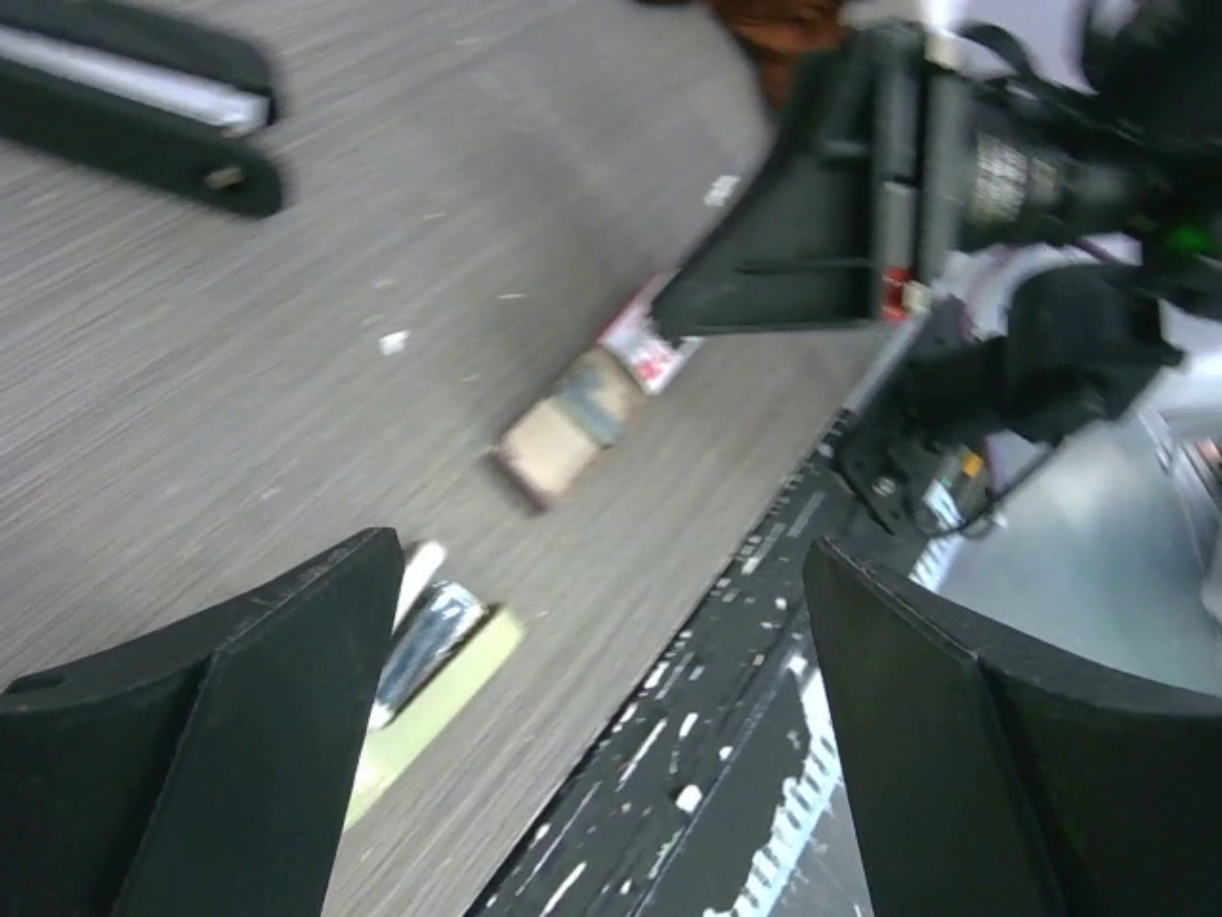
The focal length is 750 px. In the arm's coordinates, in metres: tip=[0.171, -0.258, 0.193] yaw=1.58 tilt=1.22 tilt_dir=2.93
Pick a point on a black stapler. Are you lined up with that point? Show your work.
Black stapler: at (146, 96)
Going straight down, the gripper lands at: (368, 608)
Gap right in the picture ~ -0.104 m
Gap up in the picture ~ 0.175 m
Picture right, in the arm's axes = (cos(yaw), sin(yaw)) = (cos(1.58), sin(1.58)) = (-0.009, 1.000)
Picture up, in the arm's axes = (-sin(yaw), cos(yaw)) = (-1.000, -0.009)
Move = gap right * picture right + gap up * picture up = -0.104 * (-0.009, 1.000) + 0.175 * (-1.000, -0.009) = (-0.174, -0.106) m
Target = tip + move = (0.171, -0.258) + (-0.174, -0.106) = (-0.003, -0.364) m
Distance to move = sqrt((-0.174)**2 + (-0.106)**2) = 0.204 m
Lined up (within 0.02 m)? 0.204 >= 0.02, so no
